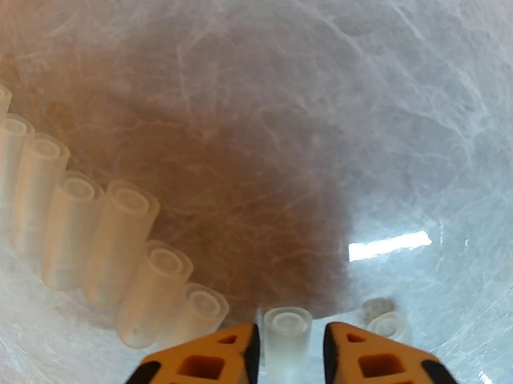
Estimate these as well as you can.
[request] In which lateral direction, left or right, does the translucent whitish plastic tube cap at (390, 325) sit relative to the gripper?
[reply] right
